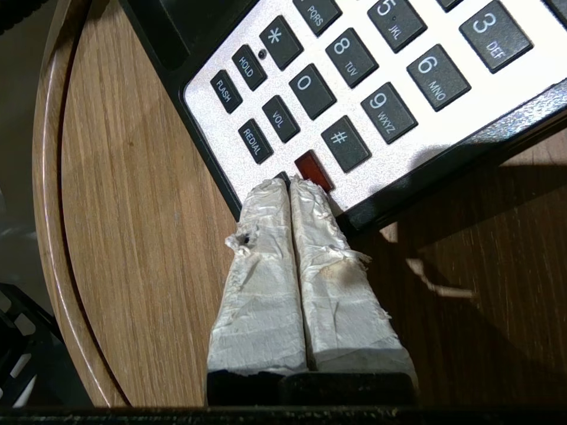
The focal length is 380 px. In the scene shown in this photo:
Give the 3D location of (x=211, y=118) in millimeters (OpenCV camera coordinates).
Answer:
(-28, -35, 143)

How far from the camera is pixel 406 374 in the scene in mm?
68

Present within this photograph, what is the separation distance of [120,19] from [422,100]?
6.82 inches

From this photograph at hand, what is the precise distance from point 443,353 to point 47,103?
0.809 feet

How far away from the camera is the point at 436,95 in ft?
0.34

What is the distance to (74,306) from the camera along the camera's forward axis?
0.722 ft

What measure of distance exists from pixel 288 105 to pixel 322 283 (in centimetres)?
6.7

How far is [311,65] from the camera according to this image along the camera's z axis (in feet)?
0.39

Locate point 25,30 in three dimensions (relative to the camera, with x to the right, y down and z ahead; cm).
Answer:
(-26.1, -18.4, 36.1)

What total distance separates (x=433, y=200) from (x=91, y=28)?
0.20 meters

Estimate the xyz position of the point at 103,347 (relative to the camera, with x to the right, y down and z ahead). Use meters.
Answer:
(-0.107, 0.080, 0.215)

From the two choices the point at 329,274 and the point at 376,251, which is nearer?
the point at 329,274

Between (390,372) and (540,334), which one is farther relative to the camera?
(540,334)

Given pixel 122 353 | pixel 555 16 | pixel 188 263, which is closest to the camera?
pixel 555 16

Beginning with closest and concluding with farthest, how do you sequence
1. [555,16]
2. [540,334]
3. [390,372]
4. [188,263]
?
1. [390,372]
2. [555,16]
3. [540,334]
4. [188,263]

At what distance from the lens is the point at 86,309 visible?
220 mm

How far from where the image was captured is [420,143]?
0.11m

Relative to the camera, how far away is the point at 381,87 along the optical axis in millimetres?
110

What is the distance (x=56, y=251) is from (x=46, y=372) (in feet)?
0.86

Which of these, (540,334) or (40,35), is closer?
(540,334)

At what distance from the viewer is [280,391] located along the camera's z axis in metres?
0.06

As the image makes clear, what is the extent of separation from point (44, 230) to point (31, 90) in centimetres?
26.4

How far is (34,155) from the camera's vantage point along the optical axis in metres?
0.22
